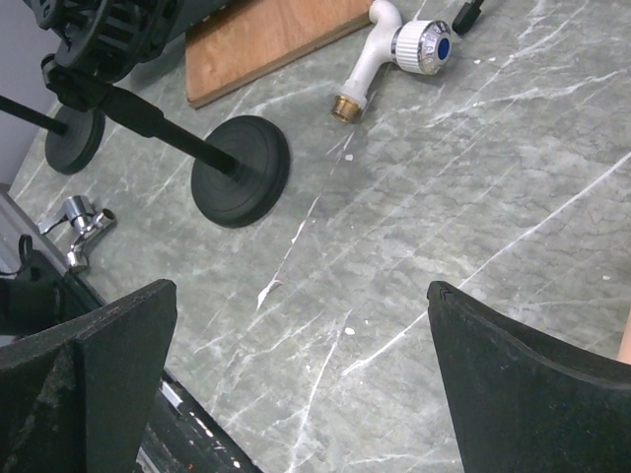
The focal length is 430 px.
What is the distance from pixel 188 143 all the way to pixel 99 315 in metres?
0.26

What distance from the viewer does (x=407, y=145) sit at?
0.34 m

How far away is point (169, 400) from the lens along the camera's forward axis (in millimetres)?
399

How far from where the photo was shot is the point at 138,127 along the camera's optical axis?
0.31 meters

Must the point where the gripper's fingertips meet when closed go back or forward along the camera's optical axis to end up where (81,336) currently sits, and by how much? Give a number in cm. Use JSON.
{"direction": "back", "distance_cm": 5.7}

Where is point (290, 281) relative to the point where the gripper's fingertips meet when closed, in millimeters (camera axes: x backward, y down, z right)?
(-213, 20, -16)

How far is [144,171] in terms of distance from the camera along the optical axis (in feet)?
1.61

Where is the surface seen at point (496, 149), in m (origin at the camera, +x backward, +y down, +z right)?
(-0.302, -0.062, 0.128)

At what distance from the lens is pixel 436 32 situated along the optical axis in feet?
1.01

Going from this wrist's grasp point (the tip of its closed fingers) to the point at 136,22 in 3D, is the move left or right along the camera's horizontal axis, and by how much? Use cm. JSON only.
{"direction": "left", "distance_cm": 8.6}

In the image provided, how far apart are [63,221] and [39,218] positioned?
0.10 m

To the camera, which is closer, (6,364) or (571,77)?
(6,364)

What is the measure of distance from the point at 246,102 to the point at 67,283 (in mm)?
305

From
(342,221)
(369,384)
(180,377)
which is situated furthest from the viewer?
(180,377)

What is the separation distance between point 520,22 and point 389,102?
0.11 m

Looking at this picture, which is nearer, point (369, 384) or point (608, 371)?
point (608, 371)

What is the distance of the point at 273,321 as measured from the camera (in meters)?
0.36

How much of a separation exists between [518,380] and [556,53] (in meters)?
0.29

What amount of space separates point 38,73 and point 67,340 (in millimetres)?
712

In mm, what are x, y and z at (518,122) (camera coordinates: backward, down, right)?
(-298, -80, 142)

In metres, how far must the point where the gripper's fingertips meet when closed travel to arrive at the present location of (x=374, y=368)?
0.19

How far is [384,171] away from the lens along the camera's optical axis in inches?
13.42

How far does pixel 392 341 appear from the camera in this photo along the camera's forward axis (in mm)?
309

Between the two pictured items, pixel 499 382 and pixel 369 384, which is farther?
pixel 369 384

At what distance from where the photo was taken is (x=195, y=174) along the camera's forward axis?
0.42 m

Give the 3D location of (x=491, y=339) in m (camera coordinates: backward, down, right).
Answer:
(-0.093, 0.023, 0.039)

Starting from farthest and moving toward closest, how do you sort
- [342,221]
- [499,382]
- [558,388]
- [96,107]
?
[342,221] > [96,107] > [499,382] > [558,388]
